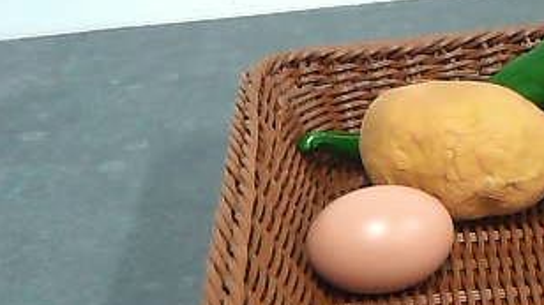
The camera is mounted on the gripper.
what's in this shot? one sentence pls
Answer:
A brown woven basket on a grey surface holds a pinkish egg, a lumpy yellow potato-like item and something green behind it.
What's the actual width across the pale egg located at [380, 238]?
Answer:
5.8 cm
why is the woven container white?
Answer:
It's not white, it's brown.
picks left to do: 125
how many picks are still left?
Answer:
125 picks
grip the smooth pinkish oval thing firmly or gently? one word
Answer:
Gently
